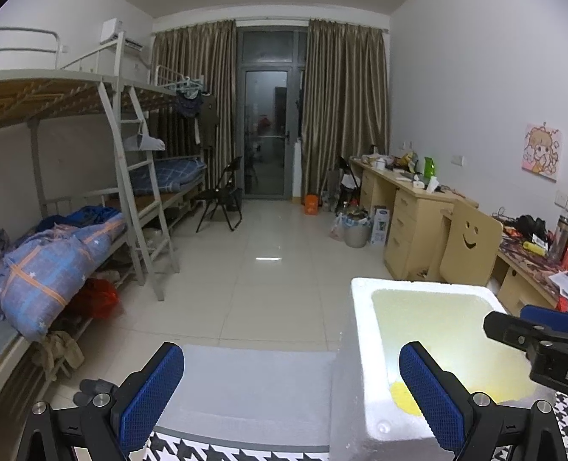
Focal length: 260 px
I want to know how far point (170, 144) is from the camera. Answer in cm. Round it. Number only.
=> 337
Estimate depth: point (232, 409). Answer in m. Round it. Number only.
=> 0.26
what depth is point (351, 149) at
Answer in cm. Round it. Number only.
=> 343
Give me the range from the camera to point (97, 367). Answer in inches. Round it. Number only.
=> 39
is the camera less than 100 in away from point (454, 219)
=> yep
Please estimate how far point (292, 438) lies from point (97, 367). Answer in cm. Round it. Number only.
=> 137
